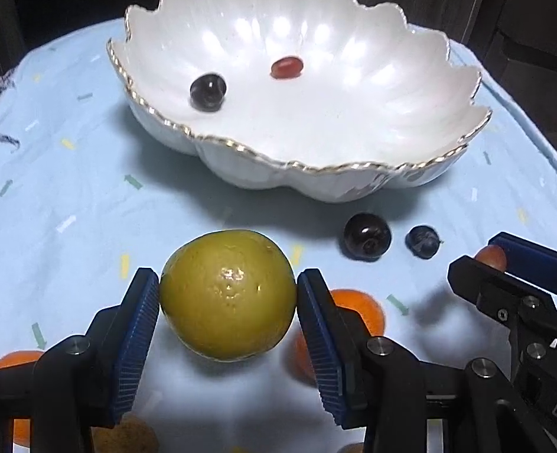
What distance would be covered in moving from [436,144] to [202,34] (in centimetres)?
21.8

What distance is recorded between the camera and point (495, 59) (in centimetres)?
59.1

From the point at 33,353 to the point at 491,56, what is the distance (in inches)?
32.66

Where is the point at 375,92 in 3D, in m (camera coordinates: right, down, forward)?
(0.089, -0.116, 0.300)

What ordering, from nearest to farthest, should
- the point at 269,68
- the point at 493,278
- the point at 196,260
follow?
the point at 196,260 < the point at 493,278 < the point at 269,68

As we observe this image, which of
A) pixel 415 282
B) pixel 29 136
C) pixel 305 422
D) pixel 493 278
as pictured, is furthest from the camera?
pixel 29 136

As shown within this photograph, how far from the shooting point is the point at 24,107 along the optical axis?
0.781 ft

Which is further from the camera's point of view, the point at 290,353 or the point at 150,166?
the point at 150,166

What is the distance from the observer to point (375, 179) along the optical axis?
0.167m

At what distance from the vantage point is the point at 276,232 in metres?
0.209

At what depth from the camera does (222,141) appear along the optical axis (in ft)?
0.490

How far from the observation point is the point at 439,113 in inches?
10.06

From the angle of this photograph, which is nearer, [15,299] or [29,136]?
[15,299]

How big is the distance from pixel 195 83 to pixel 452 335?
0.776 feet

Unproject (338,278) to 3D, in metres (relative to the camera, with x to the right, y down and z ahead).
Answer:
(0.033, 0.029, 0.197)

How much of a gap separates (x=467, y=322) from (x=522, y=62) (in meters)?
0.657

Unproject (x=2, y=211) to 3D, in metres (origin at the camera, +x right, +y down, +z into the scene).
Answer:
(-0.172, -0.005, 0.181)

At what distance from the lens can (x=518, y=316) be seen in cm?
10.7

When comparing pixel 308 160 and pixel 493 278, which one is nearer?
pixel 493 278

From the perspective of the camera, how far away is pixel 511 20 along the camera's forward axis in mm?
518

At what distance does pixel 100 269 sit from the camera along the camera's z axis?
17.6 cm

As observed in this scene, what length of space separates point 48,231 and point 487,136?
362mm

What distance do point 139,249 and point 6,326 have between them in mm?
87
